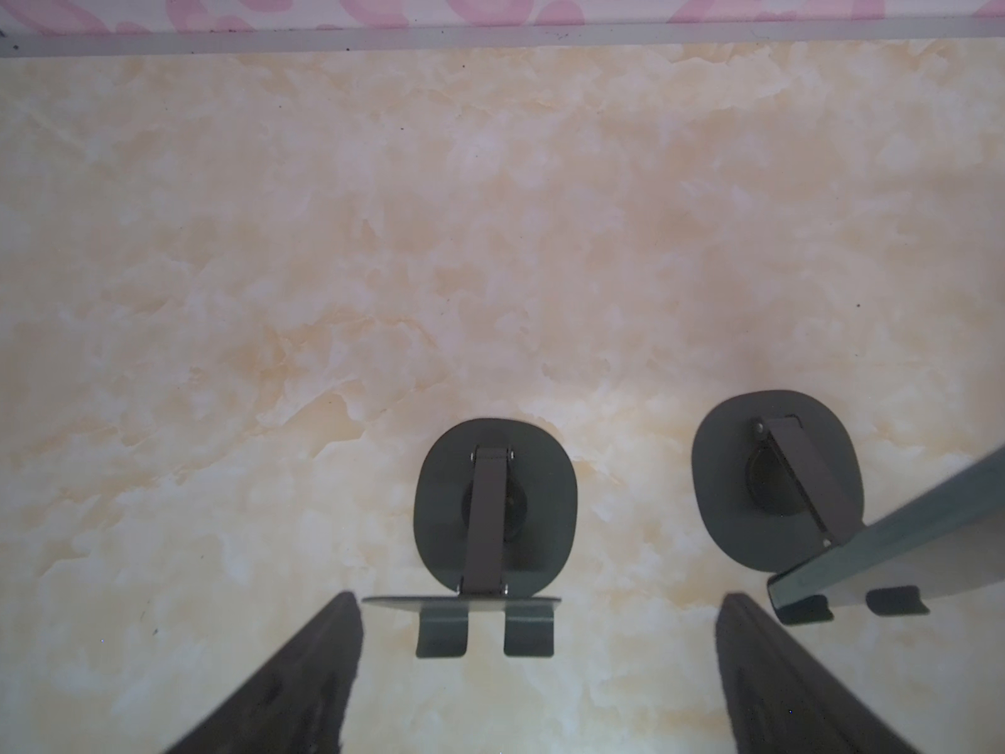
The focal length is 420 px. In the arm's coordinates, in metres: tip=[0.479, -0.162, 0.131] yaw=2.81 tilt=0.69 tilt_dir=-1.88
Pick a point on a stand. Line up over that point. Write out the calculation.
Stand: at (495, 509)
Going straight down, the gripper lands at: (538, 543)
Offset right in the image ≈ -0.019 m
Offset up in the image ≈ 0.017 m
Image right, in the arm's axes = (cos(yaw), sin(yaw)) = (cos(2.81), sin(2.81)) = (-0.946, 0.326)
Image up, in the arm's axes = (-sin(yaw), cos(yaw)) = (-0.326, -0.946)
Move = offset right · image right + offset up · image up = -0.019 · (-0.946, 0.326) + 0.017 · (-0.326, -0.946) = (0.012, -0.022) m
Target = tip + move = (0.479, -0.162) + (0.012, -0.022) = (0.491, -0.184) m
Length of the move = √(0.012² + (-0.022)²) = 0.025 m
Already lined up (within 0.02 m)? 0.025 ≥ 0.02, so no
